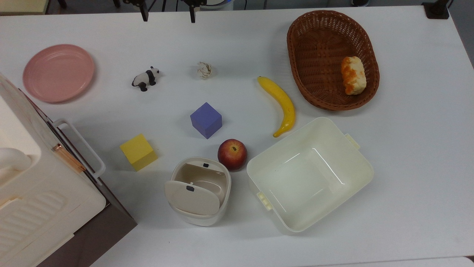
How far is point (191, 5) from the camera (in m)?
0.602
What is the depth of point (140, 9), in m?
0.616
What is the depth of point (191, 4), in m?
0.601
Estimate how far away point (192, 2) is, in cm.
59.8
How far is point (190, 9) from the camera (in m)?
0.613
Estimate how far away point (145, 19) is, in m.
0.638
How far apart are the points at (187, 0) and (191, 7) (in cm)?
1.7
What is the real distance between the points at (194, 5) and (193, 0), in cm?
0.9
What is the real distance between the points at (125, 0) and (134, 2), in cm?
1.7
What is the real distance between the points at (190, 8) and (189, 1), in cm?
1.8
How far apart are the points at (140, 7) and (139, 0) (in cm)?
1.7
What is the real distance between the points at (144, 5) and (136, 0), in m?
0.026
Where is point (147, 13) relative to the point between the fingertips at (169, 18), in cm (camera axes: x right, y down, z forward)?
-4.2, -0.8, -0.4
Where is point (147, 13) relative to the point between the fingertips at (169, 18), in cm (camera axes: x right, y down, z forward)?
-4.2, -0.6, -0.8
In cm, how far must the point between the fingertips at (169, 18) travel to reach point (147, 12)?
4.4
